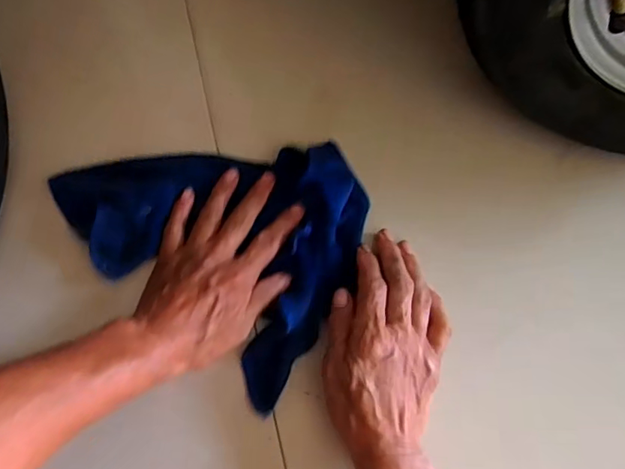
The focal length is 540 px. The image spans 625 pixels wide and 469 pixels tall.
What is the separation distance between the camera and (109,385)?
30.4 centimetres

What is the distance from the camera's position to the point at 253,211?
1.388ft

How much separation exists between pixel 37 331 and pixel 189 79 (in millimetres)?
251

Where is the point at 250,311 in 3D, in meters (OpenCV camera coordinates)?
(-0.046, 0.057, 0.396)

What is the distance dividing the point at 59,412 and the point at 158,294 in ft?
0.392

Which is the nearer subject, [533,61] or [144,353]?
[144,353]

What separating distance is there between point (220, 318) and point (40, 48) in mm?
310

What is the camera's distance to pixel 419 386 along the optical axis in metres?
0.399

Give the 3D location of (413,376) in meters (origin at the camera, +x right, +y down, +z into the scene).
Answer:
(0.070, 0.101, 0.396)

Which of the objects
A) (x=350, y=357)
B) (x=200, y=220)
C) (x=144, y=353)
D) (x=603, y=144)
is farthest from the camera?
(x=603, y=144)

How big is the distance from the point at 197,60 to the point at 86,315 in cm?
24.0

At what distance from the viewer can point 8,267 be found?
1.367ft

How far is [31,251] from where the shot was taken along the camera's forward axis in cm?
42.3

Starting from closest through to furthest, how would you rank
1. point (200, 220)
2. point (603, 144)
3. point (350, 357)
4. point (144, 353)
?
point (144, 353)
point (350, 357)
point (200, 220)
point (603, 144)

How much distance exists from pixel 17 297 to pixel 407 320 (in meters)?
0.310

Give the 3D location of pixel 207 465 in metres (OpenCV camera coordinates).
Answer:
(-0.082, 0.179, 0.408)

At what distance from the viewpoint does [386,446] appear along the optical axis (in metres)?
0.369

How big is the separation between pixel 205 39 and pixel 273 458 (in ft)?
1.158

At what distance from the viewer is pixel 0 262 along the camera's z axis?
41.5 cm

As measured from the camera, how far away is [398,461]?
1.200 ft

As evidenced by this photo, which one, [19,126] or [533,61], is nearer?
[533,61]

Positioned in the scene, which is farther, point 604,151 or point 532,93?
point 604,151

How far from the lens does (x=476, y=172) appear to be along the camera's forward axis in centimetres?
50.6
